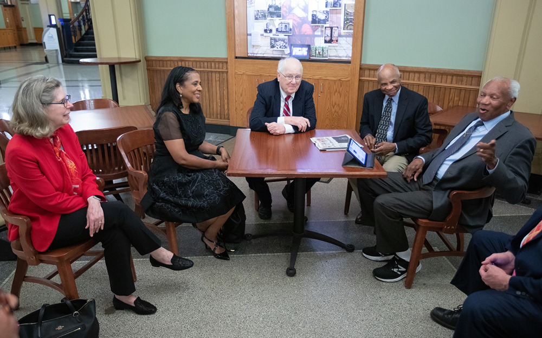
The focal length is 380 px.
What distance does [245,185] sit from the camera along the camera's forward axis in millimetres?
4109

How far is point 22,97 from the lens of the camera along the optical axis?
1.88 m

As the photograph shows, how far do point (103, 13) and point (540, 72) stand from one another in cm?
565

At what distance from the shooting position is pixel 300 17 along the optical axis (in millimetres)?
5043

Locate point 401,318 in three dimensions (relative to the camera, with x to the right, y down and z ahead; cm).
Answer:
(76, 87, 220)

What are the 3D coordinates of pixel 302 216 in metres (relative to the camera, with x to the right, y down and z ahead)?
(0.23, 0.35, 2.81)

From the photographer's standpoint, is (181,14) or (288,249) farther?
(181,14)

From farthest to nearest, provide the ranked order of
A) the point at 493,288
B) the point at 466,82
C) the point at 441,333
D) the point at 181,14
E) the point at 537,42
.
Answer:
1. the point at 181,14
2. the point at 466,82
3. the point at 537,42
4. the point at 441,333
5. the point at 493,288

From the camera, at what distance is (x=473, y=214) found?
232cm

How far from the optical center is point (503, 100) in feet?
7.45

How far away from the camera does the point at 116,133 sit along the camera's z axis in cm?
279

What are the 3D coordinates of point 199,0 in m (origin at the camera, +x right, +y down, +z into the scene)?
(-1.02, -2.42, 5.42)

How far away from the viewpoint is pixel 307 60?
5.16m

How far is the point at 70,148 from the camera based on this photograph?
2.18 metres

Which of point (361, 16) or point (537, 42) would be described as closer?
point (537, 42)

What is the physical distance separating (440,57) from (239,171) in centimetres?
358

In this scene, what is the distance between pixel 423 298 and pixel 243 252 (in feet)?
4.21

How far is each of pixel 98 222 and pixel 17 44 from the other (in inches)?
856

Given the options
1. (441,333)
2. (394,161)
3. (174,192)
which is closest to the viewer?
(441,333)

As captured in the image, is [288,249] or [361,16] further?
[361,16]

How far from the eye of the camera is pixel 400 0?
181 inches

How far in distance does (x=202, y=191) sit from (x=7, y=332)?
1.54 metres

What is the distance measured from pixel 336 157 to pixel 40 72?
11.5 m
